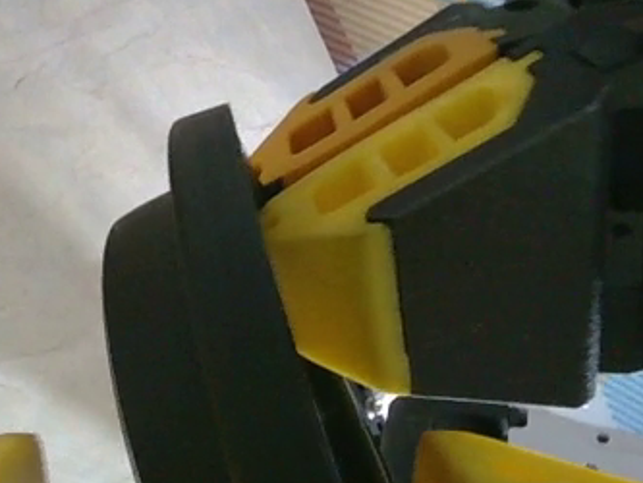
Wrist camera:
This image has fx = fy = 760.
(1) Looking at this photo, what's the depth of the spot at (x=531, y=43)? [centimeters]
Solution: 13.0 centimeters from the camera.
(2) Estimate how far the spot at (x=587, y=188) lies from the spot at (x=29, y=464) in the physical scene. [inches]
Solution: Roughly 3.4 inches.
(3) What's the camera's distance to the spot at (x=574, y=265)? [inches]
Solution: Approximately 4.9 inches.
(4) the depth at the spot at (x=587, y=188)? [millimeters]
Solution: It's roughly 117 millimeters from the lens.
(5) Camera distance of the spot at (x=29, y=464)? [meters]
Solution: About 0.083 meters from the camera.
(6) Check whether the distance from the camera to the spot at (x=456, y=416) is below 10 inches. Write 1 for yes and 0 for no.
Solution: 0
